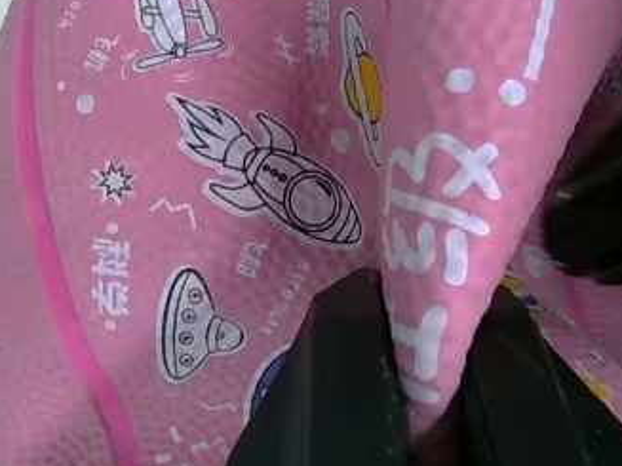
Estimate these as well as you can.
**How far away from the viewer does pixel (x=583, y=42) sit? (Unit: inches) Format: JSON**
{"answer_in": 2.7}

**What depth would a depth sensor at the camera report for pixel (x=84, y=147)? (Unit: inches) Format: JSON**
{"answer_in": 4.4}

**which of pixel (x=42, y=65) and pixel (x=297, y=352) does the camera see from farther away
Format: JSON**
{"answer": "pixel (x=42, y=65)"}

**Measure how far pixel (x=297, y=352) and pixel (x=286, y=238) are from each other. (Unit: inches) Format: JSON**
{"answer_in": 1.8}

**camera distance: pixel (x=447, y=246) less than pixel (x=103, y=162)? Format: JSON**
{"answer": true}

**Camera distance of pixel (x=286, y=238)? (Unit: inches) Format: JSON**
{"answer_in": 4.4}

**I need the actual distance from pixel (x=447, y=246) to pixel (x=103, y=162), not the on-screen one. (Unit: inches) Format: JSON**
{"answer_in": 2.6}

